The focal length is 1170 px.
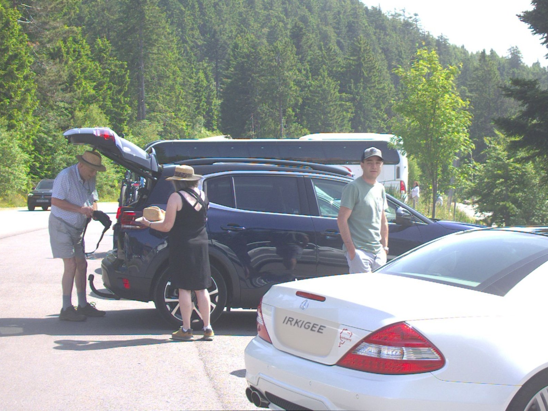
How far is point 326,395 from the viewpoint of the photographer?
5629mm

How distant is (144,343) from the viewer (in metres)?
10.4

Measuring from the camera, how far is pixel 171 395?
26.8 ft

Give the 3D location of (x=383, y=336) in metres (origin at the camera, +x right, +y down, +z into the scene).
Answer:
(0.50, 0.60, 5.42)

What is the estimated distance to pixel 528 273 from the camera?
6.07m

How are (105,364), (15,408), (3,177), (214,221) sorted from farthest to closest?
1. (3,177)
2. (214,221)
3. (105,364)
4. (15,408)

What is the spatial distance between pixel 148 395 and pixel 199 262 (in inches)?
97.7

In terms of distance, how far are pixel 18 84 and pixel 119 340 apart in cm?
7047

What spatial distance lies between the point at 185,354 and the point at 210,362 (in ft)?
1.23

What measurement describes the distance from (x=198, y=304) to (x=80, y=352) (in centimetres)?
120

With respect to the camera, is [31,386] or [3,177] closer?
[31,386]

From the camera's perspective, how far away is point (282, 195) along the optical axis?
12556 millimetres

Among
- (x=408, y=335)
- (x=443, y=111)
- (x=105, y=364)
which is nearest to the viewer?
(x=408, y=335)

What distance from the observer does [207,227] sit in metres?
10.6

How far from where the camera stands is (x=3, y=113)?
78761 millimetres

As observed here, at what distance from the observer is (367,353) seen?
5.55m

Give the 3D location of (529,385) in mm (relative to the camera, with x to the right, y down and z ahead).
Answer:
(1182, 830, 5447)

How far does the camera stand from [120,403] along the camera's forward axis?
25.8 ft

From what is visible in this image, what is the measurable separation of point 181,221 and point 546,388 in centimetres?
547

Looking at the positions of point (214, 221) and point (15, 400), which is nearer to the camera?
point (15, 400)

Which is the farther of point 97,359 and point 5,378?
point 97,359

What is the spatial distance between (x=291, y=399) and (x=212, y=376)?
10.1ft

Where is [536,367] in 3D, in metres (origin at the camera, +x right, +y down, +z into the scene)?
(1.23, 0.75, 5.51)
